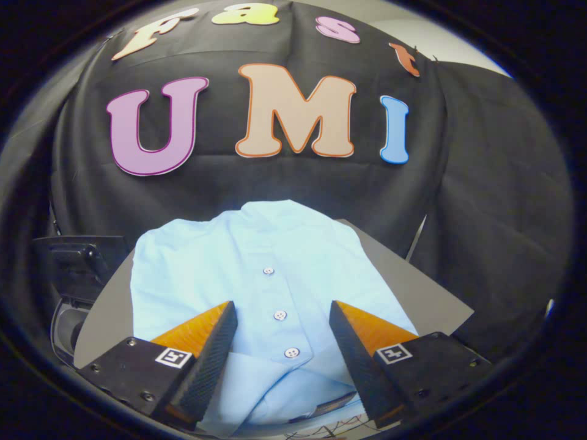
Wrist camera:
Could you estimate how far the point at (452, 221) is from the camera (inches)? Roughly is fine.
About 28 in.
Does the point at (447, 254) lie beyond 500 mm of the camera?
Yes.
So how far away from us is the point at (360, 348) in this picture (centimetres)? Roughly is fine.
About 8 cm.
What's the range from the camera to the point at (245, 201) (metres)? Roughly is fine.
About 0.54 m.
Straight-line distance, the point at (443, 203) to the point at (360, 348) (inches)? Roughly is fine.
About 38 in.
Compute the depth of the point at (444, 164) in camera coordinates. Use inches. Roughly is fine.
About 27 in.
